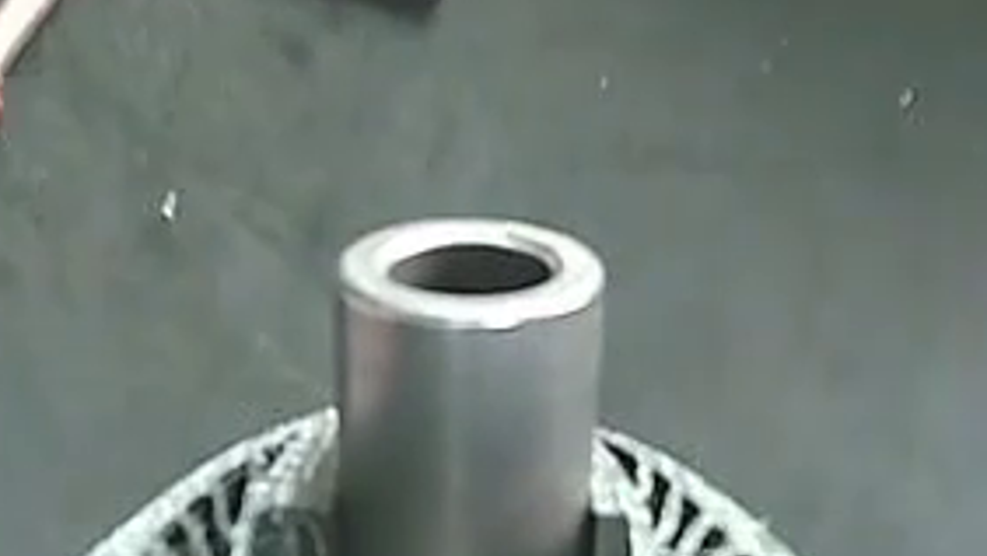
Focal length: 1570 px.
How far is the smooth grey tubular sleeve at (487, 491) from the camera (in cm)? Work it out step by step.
True span ≈ 1.9 cm
Edge pixels: (338, 488), (586, 493)
Span in pixels = √((586 - 338)² + (493 - 488)²) = 248 px
Distance = focal length × true span / span in pixels = 1570 × 1.9 / 248 = 12.0 cm
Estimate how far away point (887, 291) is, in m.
0.413
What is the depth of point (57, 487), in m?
0.334
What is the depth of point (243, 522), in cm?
11.9
